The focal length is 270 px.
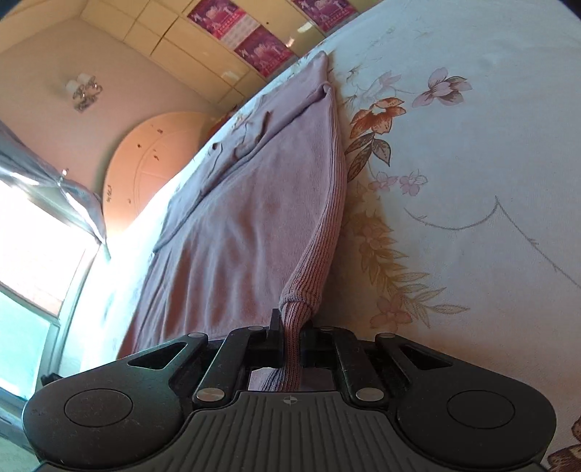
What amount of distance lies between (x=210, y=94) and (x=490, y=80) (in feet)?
9.489

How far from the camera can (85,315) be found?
1.005 metres

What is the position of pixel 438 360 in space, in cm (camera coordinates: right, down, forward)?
(4.5, 3.3, 6.8)

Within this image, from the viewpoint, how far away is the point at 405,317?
122 millimetres

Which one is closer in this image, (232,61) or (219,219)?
(219,219)

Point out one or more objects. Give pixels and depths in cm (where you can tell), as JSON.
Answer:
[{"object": "bright window", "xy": [33, 261]}, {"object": "round headboard", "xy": [153, 160], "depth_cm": 165.8}, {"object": "bedsheet", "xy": [472, 182], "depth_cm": 12.2}]

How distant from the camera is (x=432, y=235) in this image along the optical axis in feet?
0.427

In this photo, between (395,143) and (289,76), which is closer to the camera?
(395,143)

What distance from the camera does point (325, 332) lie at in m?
0.098

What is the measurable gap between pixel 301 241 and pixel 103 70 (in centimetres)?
263.1

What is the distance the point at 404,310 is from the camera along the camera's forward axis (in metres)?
0.124

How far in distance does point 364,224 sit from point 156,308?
0.379 metres

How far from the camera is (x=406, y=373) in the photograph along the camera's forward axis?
0.062 meters

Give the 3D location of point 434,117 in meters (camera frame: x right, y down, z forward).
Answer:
(0.106, -0.098, 0.161)

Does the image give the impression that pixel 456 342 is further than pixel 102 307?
No

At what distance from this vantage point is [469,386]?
5.2cm

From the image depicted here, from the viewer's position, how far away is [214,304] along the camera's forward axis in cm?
25.6

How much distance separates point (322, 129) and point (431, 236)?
0.189 metres
